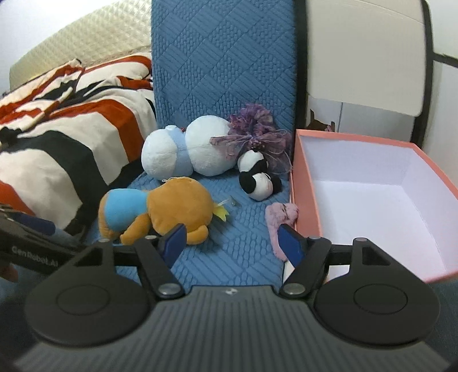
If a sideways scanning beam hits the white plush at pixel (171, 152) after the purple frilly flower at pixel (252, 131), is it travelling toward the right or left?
Left.
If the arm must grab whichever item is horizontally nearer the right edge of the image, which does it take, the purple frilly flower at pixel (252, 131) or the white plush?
The purple frilly flower.
